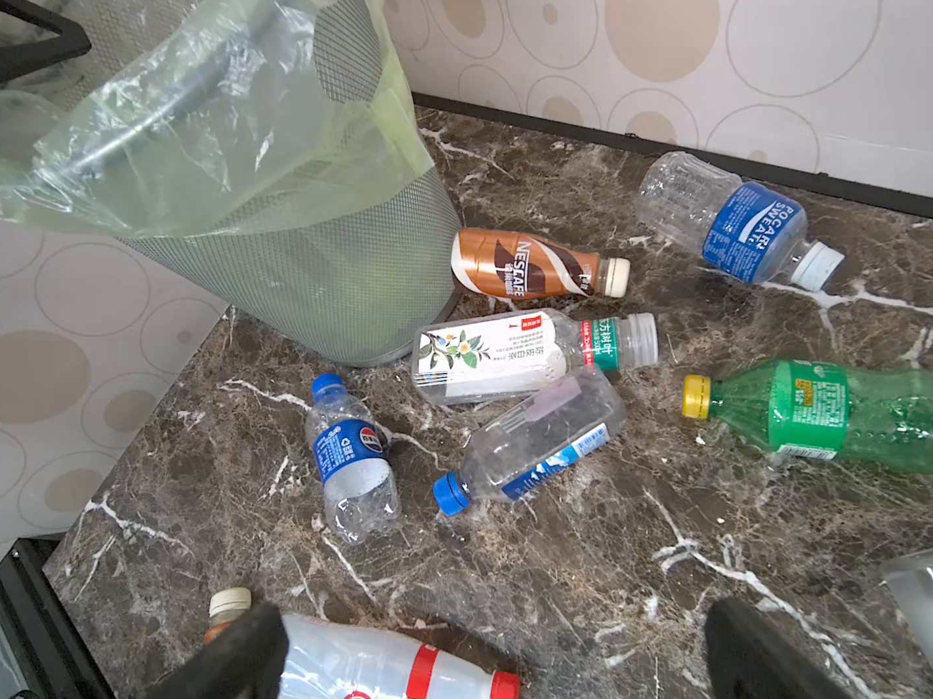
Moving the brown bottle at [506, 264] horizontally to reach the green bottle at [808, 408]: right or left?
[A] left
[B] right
B
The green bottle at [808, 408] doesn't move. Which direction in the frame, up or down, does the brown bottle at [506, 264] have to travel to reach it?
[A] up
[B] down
B
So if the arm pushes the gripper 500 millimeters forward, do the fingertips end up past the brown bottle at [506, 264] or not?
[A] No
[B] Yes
B
